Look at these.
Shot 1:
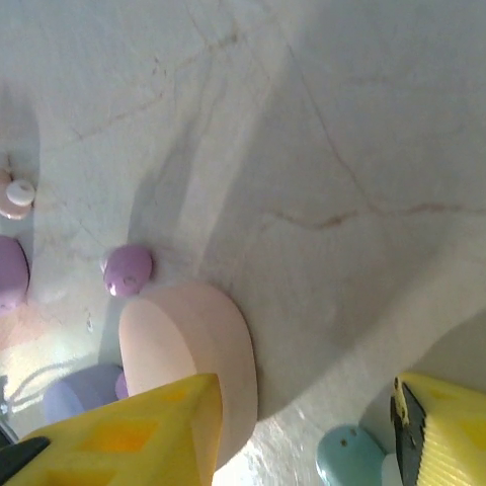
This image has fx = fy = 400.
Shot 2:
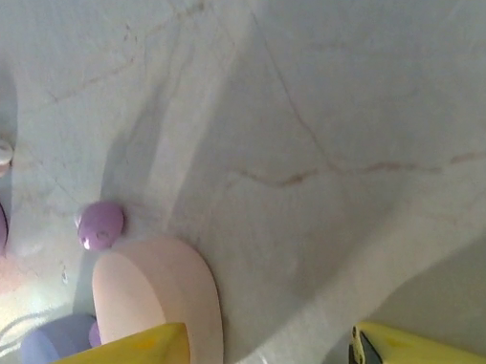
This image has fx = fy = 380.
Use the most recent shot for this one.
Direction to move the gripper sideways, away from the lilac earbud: right.
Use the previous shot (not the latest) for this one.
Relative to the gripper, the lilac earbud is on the left.
